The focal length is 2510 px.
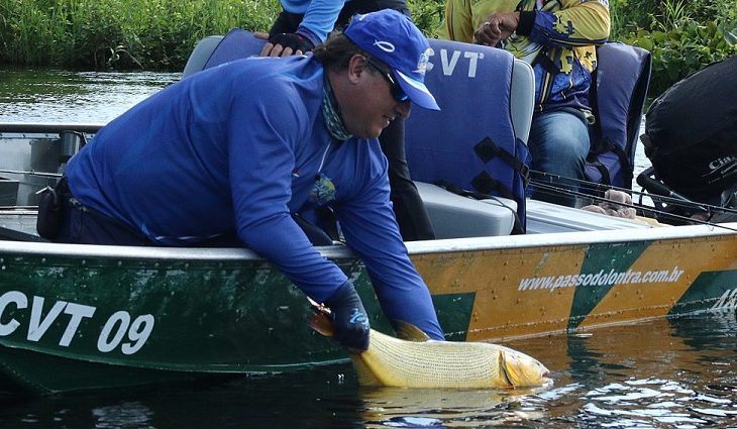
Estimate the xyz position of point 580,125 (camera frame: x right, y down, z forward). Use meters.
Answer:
(1.04, -0.44, 12.39)

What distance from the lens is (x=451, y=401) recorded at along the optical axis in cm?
831

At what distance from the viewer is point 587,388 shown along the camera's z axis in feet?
30.6

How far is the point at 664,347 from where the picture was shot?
1070 centimetres

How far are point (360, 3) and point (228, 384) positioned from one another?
2.20 metres

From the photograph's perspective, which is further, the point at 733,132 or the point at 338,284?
the point at 733,132

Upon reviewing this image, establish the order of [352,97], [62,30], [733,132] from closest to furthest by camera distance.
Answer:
1. [352,97]
2. [733,132]
3. [62,30]

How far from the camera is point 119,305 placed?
7.84 meters

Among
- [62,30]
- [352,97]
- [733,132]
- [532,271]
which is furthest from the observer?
[62,30]

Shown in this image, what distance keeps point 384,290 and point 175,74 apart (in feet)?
70.0

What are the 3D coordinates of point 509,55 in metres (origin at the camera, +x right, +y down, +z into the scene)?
(0.60, -0.68, 10.70)

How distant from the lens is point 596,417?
8.55 m

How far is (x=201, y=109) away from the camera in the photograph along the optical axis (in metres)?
7.63

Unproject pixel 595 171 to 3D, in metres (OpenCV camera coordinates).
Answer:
(1.15, -0.22, 12.78)

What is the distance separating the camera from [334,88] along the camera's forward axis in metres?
7.56

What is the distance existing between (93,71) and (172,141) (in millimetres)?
21885

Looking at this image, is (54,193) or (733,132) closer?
(54,193)

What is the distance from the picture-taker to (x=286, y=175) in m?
7.45

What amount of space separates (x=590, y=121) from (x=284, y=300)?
470 centimetres

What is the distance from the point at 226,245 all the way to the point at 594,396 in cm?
158

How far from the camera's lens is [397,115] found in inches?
299

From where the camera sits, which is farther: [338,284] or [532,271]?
[532,271]

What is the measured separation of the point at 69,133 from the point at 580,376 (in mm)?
3018
